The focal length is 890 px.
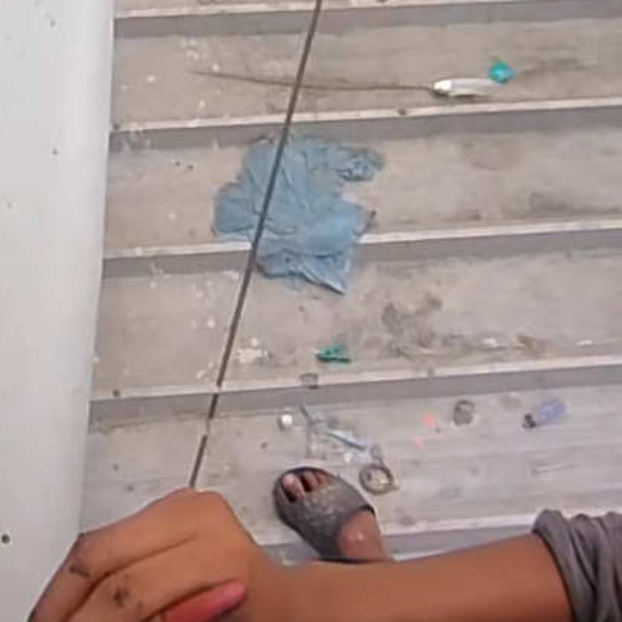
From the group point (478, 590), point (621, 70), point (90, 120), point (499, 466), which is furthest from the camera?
point (621, 70)

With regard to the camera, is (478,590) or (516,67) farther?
(516,67)

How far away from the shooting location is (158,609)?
1.016 ft

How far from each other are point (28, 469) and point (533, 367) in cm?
123.2

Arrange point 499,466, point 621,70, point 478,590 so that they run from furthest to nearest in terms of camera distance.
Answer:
point 621,70, point 499,466, point 478,590

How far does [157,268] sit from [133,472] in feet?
1.160

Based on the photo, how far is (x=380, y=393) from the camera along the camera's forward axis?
157.1cm

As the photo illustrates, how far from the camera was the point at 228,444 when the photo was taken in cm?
151.7

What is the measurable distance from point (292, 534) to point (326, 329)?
36.1 centimetres

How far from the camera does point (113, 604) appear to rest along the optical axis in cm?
30.7

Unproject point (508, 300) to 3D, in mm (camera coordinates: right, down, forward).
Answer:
(348, -22, 1666)

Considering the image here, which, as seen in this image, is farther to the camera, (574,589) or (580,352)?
(580,352)

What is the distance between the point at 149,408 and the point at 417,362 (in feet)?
1.548

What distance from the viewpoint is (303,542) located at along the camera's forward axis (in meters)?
1.437

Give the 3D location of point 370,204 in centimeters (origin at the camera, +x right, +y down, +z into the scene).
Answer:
(10.4, -19.8, 166.2)

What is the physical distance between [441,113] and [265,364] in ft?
1.960

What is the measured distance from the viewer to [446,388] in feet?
5.225

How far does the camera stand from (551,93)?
1740 millimetres

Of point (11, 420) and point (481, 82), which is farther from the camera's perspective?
point (481, 82)

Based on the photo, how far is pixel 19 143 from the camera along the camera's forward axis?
570mm

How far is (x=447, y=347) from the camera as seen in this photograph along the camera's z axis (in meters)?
1.626

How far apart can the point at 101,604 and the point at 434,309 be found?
4.479 feet

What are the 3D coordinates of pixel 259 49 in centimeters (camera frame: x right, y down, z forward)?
(-10.3, -50.7, 170.5)
